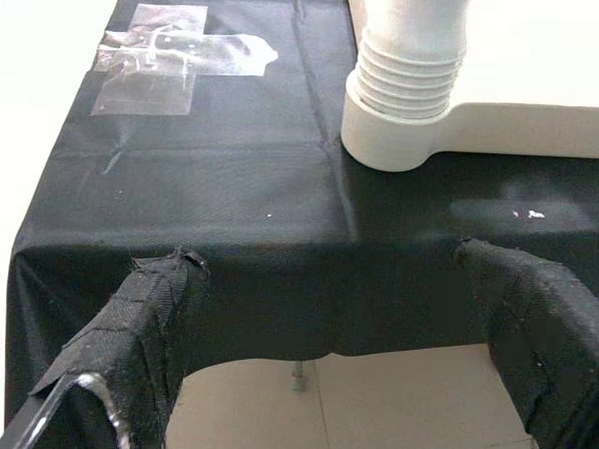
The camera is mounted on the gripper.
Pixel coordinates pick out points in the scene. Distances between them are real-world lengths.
| Euclidean the point at [191, 198]–the point at [193, 259] | 158 mm |
| distance from the point at [349, 133] to the point at [134, 279] | 206 mm |
| the point at [191, 198] distance from lens | 248 mm |
| measured depth of the point at [346, 197] | 254 mm |
| depth at the point at [193, 259] | 97 mm |
